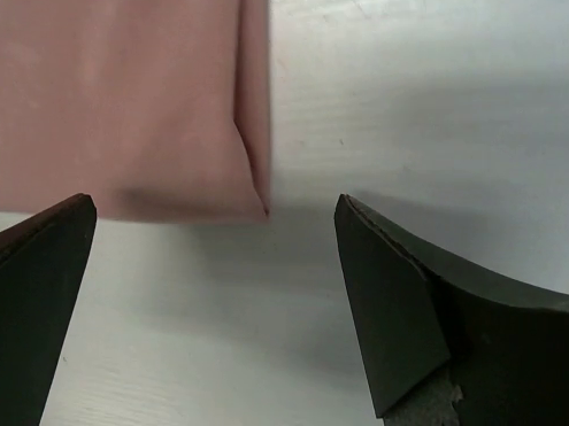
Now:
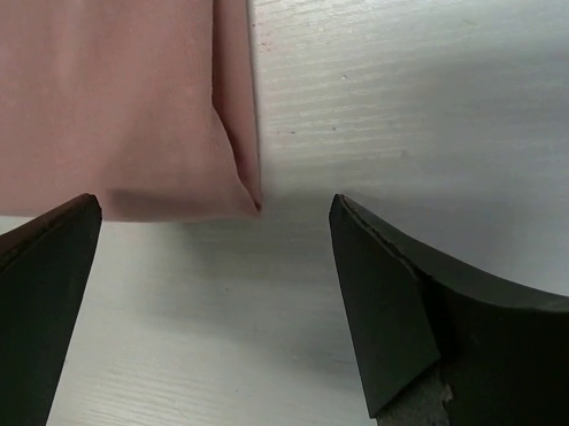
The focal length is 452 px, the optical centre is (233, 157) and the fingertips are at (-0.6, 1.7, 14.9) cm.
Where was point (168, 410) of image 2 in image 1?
[166, 408]
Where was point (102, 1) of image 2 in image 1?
[132, 14]
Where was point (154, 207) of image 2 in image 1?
[168, 209]
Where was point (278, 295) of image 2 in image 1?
[281, 298]
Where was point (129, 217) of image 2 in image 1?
[143, 218]
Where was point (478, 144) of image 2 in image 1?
[471, 160]
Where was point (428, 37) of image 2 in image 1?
[429, 62]
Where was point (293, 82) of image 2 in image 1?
[305, 97]
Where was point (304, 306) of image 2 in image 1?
[305, 308]
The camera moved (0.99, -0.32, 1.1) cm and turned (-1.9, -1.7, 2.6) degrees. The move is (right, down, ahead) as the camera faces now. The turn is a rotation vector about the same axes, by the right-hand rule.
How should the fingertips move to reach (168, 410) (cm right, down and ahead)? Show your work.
Same point in image 1: (166, 408)
Lens distortion: small
Corrected for the turn = (166, 408) rotated by (1.9, 1.7, -2.6) degrees = (192, 390)
Disparity in x = 192 - 168 = 24 px
Pixels from centre = 192 - 233 = -41 px
Depth = (focal length * move right - pixels from centre * move ahead) / disparity = (452 * 0.99 - (-41) * 1.1) / 24 = (447.48 - (-45.1)) / 24 = 492.58 / 24 = 20.5 cm
Right of the camera = (x - centre x) * depth / focal length = (168 - 233) * 20.5 / 452 = -2.9 cm
Down from the camera = (y - centre y) * depth / focal length = (410 - 157) * 20.5 / 452 = 11.5 cm
Offset = (right, down, depth) - fingertips = (-2.9, 11.5, 20.5) - (-0.6, 1.7, 14.9) = (-2.3, 9.8, 5.6) cm
Between the fingers? no
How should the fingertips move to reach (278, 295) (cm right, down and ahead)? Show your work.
Same point in image 1: (281, 298)
Lens distortion: small
Corrected for the turn = (281, 298) rotated by (1.9, 1.7, -2.6) degrees = (300, 280)
Disparity in x = 300 - 278 = 22 px
Pixels from centre = 300 - 233 = 67 px
Depth = (focal length * move right - pixels from centre * move ahead) / disparity = (452 * 0.99 - 67 * 1.1) / 22 = (447.48 - 73.7) / 22 = 373.78 / 22 = 17.0 cm
Right of the camera = (x - centre x) * depth / focal length = (278 - 233) * 17.0 / 452 = 1.7 cm
Down from the camera = (y - centre y) * depth / focal length = (295 - 157) * 17.0 / 452 = 5.2 cm
Offset = (right, down, depth) - fingertips = (1.7, 5.2, 17.0) - (-0.6, 1.7, 14.9) = (2.3, 3.5, 2.1) cm
Between the fingers? no
